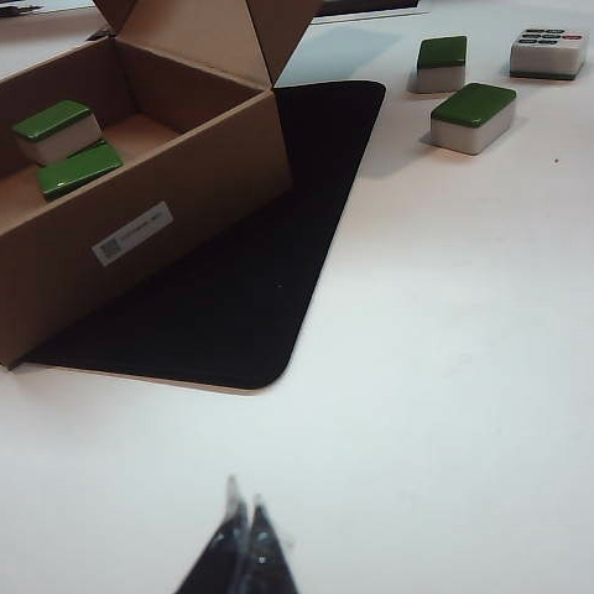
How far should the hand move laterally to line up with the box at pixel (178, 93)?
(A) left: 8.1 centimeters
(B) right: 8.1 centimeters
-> A
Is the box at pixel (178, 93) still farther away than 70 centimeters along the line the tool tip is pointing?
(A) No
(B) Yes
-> A
